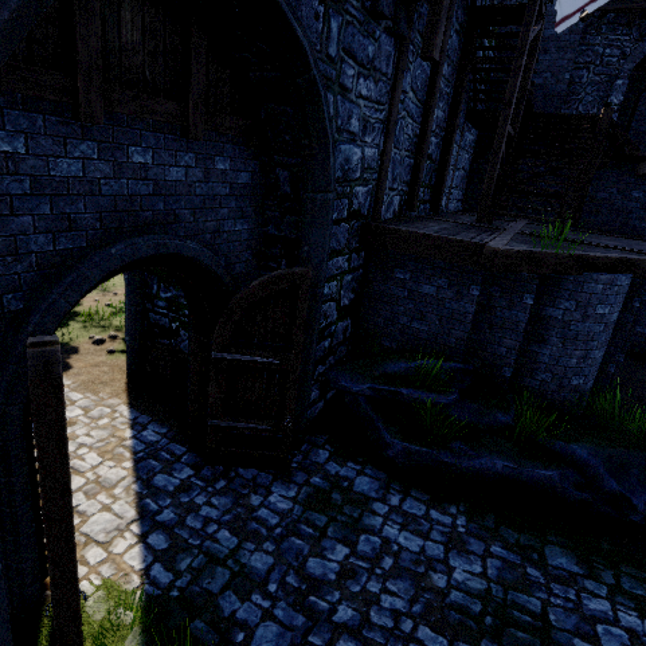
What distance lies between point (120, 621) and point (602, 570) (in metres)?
5.90

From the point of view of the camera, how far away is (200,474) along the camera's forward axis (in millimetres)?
6996

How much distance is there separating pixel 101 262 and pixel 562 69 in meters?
16.9

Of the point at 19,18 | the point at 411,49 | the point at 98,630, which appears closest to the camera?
the point at 19,18

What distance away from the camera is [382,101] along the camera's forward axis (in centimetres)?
756

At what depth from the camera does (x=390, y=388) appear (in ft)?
25.1

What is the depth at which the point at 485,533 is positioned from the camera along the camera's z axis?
6253mm

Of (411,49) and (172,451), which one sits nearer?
(172,451)

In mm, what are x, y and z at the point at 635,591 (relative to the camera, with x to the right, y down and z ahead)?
(3813, 3268, 5434)

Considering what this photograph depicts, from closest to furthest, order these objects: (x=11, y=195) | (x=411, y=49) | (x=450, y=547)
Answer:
1. (x=11, y=195)
2. (x=450, y=547)
3. (x=411, y=49)

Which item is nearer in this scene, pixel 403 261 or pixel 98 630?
pixel 98 630

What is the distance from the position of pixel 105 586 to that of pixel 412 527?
4.06 m

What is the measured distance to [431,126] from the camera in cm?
990

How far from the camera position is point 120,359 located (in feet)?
33.7

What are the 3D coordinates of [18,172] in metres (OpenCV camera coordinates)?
(-2.60, -1.29, 3.56)

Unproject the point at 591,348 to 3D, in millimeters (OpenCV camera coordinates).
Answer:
(5215, 477, 8529)

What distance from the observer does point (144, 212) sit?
4.83m

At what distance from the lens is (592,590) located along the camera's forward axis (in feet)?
17.8

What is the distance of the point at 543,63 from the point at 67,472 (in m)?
18.2

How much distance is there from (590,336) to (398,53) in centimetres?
637

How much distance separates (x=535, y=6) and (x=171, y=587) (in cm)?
1142

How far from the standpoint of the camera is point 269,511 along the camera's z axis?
6.48 meters

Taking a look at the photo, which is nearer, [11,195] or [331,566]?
[11,195]
